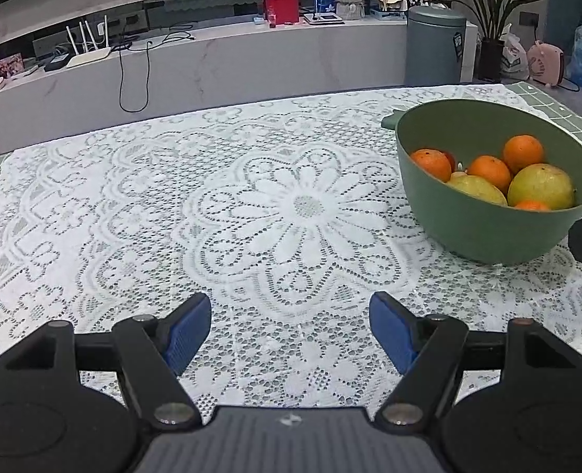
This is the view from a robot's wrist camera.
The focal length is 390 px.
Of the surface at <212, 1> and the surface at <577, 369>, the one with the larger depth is the surface at <212, 1>.
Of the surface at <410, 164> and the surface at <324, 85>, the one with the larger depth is the surface at <324, 85>.
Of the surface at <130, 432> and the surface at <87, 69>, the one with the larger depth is the surface at <87, 69>.
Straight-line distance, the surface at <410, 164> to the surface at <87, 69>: 61.2 inches.
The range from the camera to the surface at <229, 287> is 12.2 inches.
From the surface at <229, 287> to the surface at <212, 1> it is 67.1 inches.
